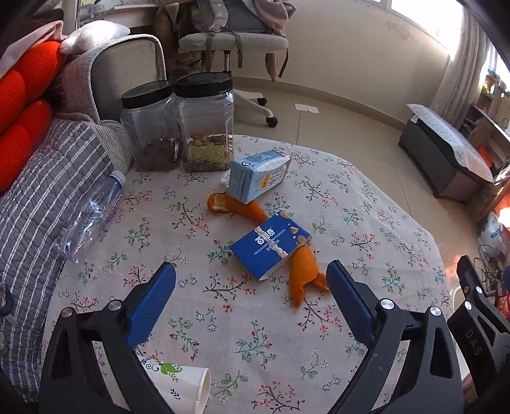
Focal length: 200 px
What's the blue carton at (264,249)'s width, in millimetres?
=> Maybe 56 mm.
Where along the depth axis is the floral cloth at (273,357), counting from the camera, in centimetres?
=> 17.2 cm.
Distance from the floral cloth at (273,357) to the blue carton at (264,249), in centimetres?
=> Just about 13.2 cm.
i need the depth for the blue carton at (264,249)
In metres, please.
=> The depth is 0.238 m.
